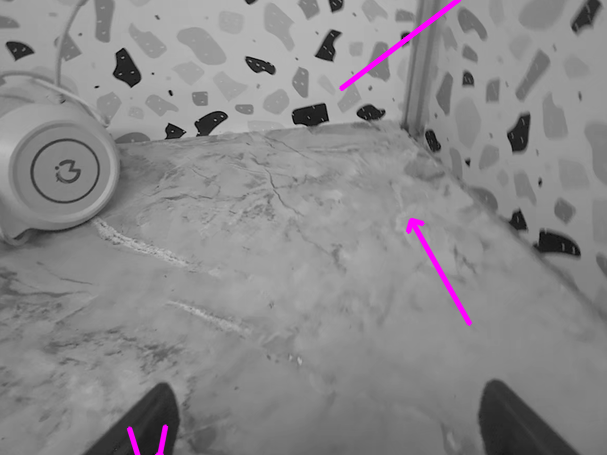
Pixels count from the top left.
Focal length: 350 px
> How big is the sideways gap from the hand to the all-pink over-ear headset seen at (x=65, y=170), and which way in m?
0.218 m to the left.
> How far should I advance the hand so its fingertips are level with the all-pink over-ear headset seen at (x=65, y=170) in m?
Close to 0.212 m.
